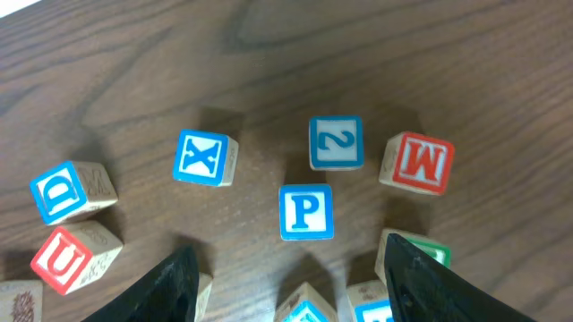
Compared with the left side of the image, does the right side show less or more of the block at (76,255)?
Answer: Less
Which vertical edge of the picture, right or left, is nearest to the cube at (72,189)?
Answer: Left
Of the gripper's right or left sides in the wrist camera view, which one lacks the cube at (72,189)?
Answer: Right
